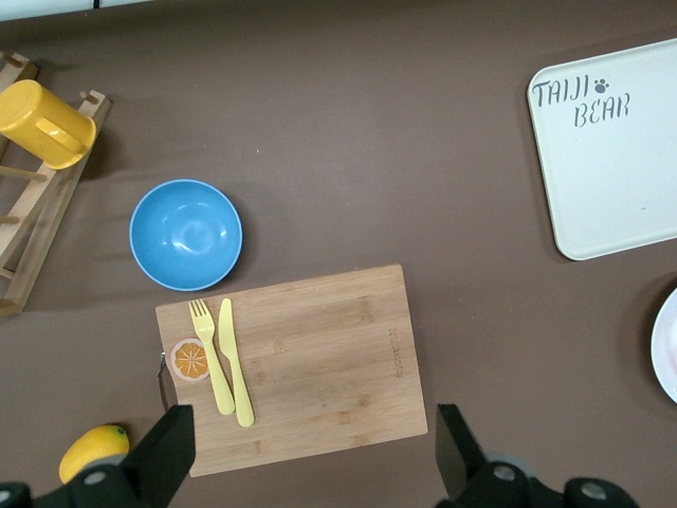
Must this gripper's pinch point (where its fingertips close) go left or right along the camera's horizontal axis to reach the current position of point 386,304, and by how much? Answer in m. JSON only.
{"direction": "right", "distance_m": 0.070}

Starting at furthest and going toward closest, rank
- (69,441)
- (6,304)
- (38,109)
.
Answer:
(69,441), (6,304), (38,109)

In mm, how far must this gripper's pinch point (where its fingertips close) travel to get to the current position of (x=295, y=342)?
386

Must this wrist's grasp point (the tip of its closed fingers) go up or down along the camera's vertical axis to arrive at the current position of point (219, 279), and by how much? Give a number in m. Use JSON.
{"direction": "up", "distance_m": 0.036}

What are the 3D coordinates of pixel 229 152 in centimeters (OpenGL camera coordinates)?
(-14.9, 14.0, -54.2)

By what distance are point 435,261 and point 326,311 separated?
0.535 ft

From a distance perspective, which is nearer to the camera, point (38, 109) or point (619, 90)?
point (38, 109)

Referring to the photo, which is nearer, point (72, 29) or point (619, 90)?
point (72, 29)

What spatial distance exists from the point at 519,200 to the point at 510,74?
171 millimetres

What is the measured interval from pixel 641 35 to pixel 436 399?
0.573 m

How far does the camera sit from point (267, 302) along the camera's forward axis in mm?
540

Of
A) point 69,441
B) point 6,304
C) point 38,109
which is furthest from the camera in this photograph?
point 69,441

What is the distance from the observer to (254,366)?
54.3 centimetres

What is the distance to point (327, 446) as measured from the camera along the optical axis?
55.3 cm

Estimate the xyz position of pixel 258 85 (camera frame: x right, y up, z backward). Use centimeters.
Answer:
(-11.0, 22.9, -53.9)

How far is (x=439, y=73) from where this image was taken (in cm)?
54.8

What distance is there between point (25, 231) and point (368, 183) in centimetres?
42.0

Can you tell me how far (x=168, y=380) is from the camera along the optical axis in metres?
0.551

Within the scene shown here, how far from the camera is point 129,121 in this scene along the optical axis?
1.750 ft

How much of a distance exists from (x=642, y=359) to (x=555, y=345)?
0.428 ft

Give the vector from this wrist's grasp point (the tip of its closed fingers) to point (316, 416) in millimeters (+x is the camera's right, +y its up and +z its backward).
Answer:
(-23, -150, -386)

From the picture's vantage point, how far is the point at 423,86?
0.548 meters

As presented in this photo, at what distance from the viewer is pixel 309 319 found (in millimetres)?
543

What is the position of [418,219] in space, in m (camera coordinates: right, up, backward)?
(0.104, 0.053, -0.558)

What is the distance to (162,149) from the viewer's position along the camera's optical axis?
1.763ft

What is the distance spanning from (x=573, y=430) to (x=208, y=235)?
57.9 cm
